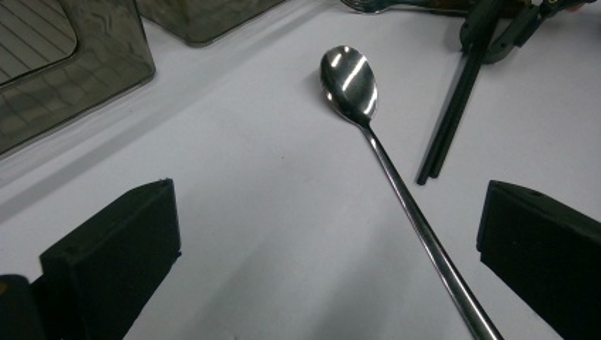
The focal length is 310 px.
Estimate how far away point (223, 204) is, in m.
0.142
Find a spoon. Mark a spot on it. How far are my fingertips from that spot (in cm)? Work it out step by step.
Where the fingertips would meet: at (326, 190), depth ~ 11.4 cm
Spoon: at (347, 74), depth ~ 18.3 cm
Forward = object depth - fingertip depth = 18.3 - 11.4 = 6.9 cm
Right of the fingertips ~ 1.9 cm
Down from the fingertips ~ -6.5 cm
Straight-line distance = sqrt(forward**2 + right**2 + down**2) = sqrt(6.9**2 + 1.9**2 + (-6.5)**2) = 9.7 cm
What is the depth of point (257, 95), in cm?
18.7
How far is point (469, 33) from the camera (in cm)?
23.3
